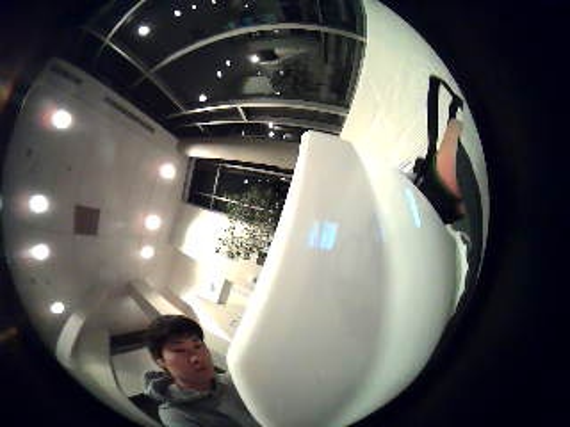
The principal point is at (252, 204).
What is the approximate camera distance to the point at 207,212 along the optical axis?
3.467 metres

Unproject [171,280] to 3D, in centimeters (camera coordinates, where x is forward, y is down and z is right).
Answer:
(354.7, 239.3, -252.1)

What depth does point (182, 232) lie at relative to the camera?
11.698 feet

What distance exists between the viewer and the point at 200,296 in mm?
3161

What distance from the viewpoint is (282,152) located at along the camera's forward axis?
2256mm

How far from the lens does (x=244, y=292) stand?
9.585 feet

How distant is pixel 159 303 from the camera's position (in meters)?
2.351

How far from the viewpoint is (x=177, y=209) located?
12.527 ft

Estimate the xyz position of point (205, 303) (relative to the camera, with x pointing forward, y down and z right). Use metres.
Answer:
(3.060, 2.679, -1.260)

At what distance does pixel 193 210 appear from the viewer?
3.622 m

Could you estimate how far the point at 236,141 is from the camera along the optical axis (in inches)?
97.83
